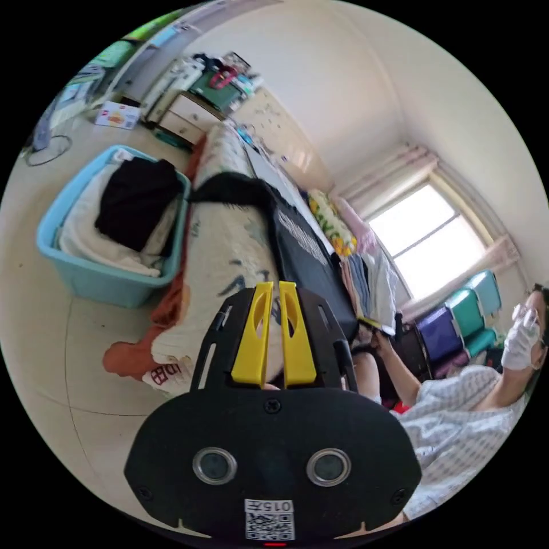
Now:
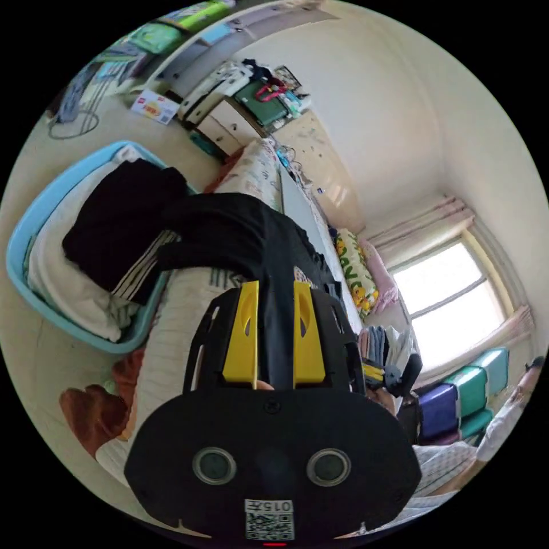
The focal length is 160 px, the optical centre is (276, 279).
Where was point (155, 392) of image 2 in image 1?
[214, 255]
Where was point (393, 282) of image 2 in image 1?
[368, 227]
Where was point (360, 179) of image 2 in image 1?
[321, 141]
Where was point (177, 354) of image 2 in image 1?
[223, 235]
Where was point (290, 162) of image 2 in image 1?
[252, 138]
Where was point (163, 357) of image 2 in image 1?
[215, 239]
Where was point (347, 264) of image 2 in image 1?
[322, 219]
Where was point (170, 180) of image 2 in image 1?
[164, 169]
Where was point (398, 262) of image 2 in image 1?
[371, 210]
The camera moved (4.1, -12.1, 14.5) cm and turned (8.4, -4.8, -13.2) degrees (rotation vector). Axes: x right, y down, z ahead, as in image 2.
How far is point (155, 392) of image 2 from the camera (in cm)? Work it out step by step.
Same point in image 1: (214, 255)
Lens distortion: too large to triangulate
Depth by eye ≈ 9.6 cm
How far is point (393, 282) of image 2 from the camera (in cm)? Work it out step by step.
Same point in image 1: (368, 227)
Lens distortion: too large to triangulate
Depth by eye ≈ 143.4 cm
